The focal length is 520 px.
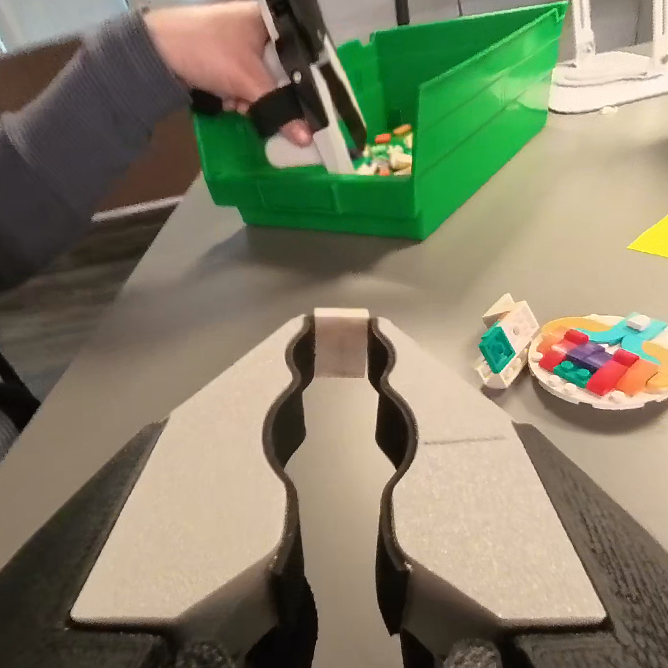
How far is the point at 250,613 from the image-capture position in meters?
0.07

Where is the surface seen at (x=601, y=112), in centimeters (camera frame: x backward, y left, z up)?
(-54.3, -27.2, 22.1)

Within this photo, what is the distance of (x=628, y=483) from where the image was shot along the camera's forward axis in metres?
0.19

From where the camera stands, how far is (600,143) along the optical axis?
1.553 feet

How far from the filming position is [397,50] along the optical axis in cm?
59.8

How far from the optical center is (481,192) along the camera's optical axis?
1.440 ft

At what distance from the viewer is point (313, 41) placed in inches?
15.00

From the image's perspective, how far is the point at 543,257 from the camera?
33.3 cm

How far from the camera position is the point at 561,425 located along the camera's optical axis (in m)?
0.22

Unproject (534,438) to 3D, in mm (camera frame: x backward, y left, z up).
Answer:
(-91, -35, -19)

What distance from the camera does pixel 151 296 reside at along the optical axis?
0.41 meters

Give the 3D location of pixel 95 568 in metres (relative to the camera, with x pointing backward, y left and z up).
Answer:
(-0.069, 0.032, -0.032)
